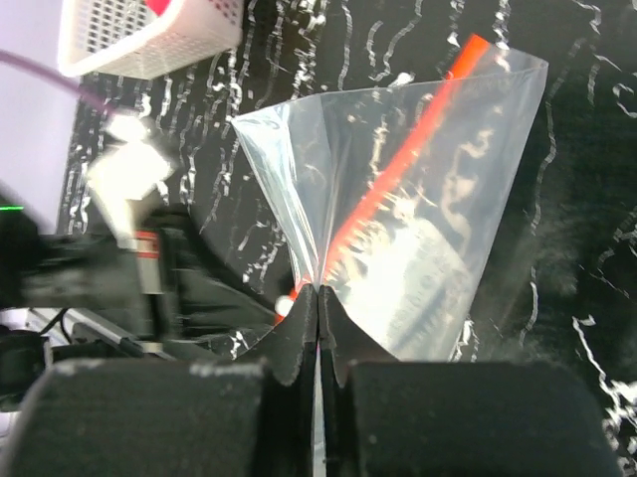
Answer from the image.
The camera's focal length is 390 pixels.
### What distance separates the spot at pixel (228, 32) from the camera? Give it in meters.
0.428

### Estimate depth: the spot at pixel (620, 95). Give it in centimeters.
23.8

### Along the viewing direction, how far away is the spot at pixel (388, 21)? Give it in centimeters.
33.9

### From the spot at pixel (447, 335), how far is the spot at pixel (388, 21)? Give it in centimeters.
27.0

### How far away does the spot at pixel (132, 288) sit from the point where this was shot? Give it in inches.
10.6

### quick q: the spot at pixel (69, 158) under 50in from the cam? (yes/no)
yes

